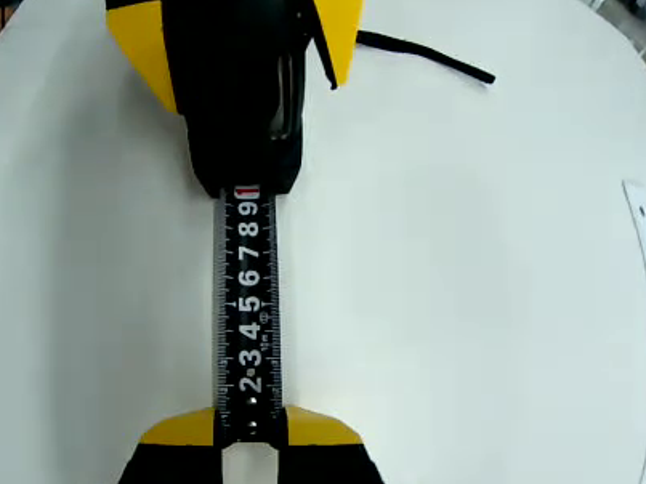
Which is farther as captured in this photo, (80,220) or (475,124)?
(475,124)

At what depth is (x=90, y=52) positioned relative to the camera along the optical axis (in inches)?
6.55

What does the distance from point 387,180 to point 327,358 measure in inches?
3.42

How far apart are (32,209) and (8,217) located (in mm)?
19

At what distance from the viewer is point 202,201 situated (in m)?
0.143

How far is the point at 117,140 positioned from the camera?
5.78 inches

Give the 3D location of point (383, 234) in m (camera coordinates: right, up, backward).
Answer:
(0.028, 0.003, -0.152)

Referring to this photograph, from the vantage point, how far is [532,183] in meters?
0.181

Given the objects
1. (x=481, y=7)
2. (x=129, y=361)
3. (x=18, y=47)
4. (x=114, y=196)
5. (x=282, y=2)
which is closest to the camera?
(x=282, y=2)

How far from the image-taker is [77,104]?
5.93 inches

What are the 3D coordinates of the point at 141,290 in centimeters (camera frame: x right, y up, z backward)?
(-7.5, -2.1, -12.6)

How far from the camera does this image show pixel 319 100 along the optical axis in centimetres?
17.2

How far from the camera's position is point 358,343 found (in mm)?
135

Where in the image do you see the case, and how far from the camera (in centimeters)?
(249, 64), 9.6 centimeters

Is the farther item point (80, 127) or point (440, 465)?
point (80, 127)

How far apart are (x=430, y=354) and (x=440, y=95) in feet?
0.493

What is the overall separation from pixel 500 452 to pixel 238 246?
16.2 centimetres

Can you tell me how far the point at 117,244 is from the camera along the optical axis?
13.0 cm
